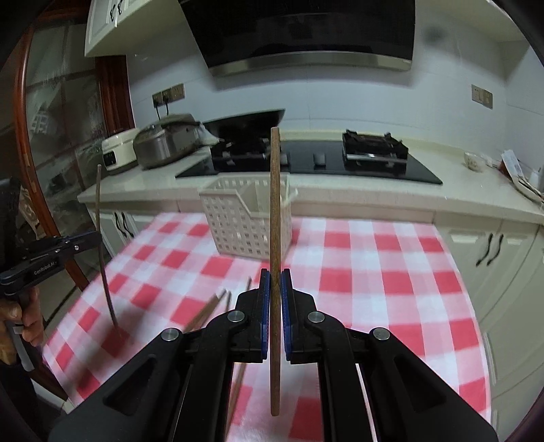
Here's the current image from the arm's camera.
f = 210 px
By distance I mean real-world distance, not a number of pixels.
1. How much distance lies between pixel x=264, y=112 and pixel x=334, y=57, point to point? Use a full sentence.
The vector from pixel x=264, y=112 to pixel x=334, y=57 has a length of 44.4 cm.
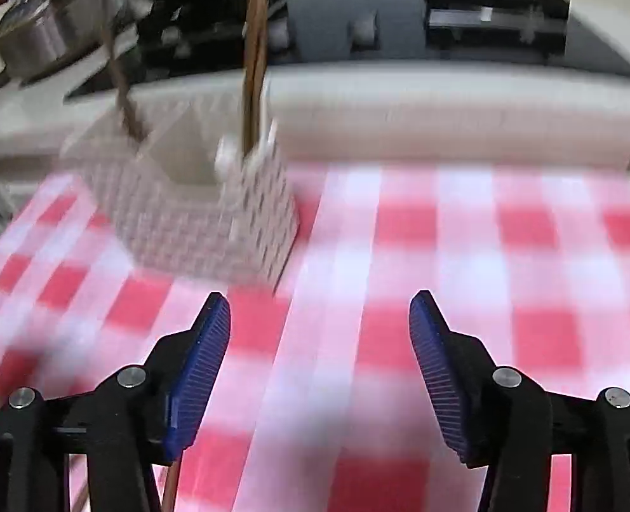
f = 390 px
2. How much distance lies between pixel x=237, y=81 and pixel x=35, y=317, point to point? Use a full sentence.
The vector from pixel x=237, y=81 to pixel x=35, y=317 has a length of 33.4 cm.
